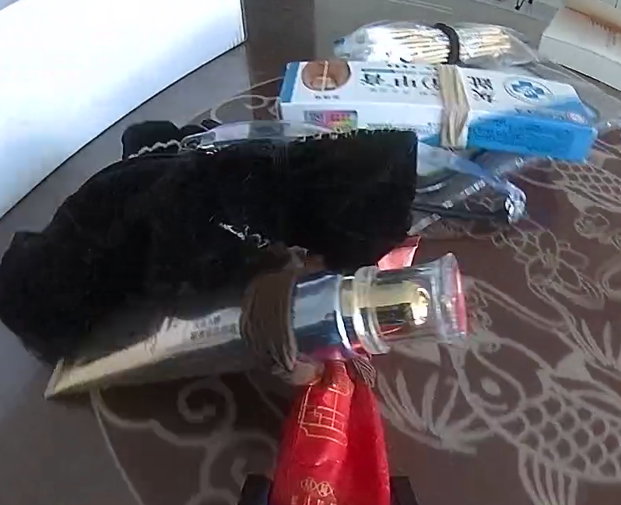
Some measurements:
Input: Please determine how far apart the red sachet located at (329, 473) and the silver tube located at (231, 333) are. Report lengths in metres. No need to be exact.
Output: I get 0.04 metres.
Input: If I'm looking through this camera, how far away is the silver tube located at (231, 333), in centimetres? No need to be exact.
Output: Estimated at 12 centimetres.
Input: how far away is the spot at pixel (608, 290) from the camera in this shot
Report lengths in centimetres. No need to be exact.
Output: I'd say 17 centimetres.
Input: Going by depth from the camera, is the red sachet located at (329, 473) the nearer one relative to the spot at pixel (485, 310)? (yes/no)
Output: yes
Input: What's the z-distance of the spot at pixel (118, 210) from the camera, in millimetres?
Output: Maybe 140 millimetres.
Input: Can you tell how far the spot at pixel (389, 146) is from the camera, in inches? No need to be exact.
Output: I'd say 5 inches.
